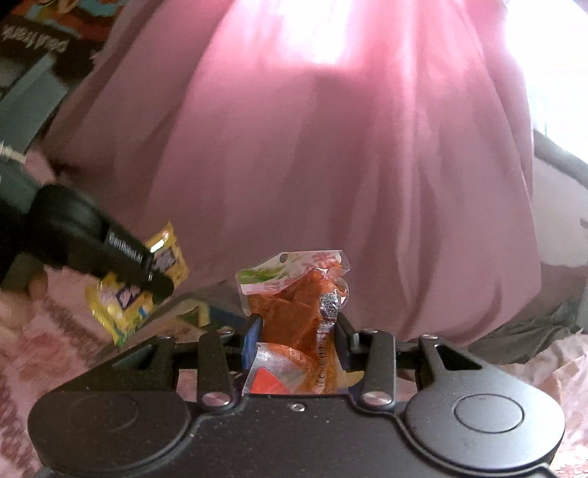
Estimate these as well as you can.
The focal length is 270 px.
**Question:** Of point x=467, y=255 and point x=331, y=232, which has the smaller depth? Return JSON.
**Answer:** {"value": "point x=467, y=255"}

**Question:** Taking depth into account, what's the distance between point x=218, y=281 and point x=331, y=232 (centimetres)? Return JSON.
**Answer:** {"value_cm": 23.6}

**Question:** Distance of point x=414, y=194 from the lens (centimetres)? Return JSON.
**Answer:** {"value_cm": 40.5}

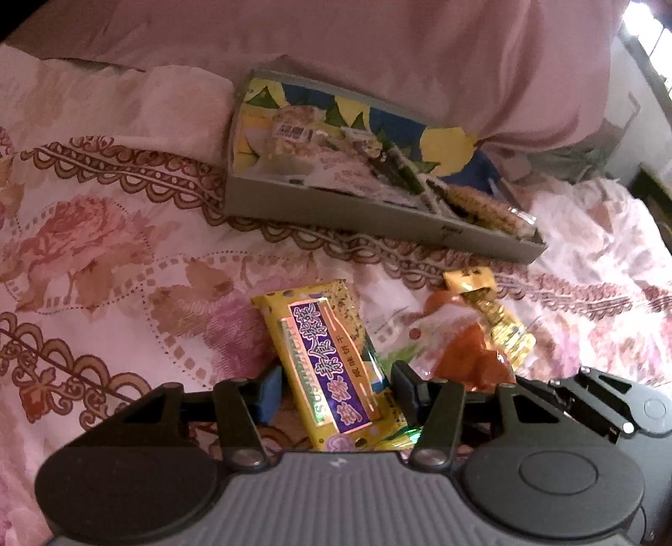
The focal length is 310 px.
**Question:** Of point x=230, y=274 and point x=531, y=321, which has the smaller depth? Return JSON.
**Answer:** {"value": "point x=230, y=274"}

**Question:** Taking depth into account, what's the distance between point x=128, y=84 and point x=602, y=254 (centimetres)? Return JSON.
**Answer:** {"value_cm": 73.3}

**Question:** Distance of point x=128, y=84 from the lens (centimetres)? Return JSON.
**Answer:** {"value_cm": 23.3}

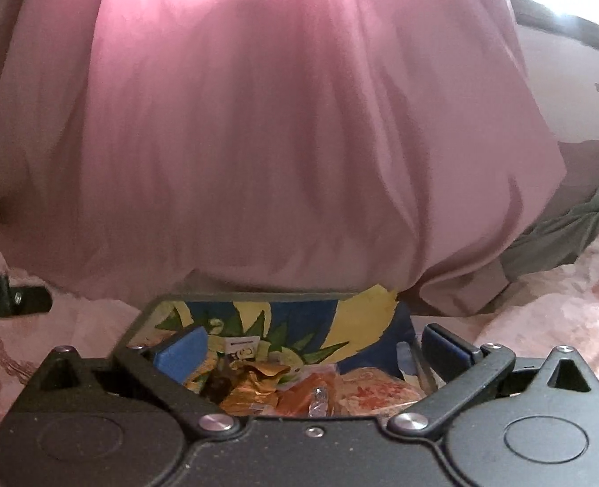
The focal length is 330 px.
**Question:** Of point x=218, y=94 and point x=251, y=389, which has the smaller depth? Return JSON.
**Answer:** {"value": "point x=251, y=389"}

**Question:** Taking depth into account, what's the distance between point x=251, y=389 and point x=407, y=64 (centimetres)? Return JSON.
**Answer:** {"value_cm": 43.6}

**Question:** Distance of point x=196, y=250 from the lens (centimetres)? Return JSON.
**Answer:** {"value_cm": 60.0}

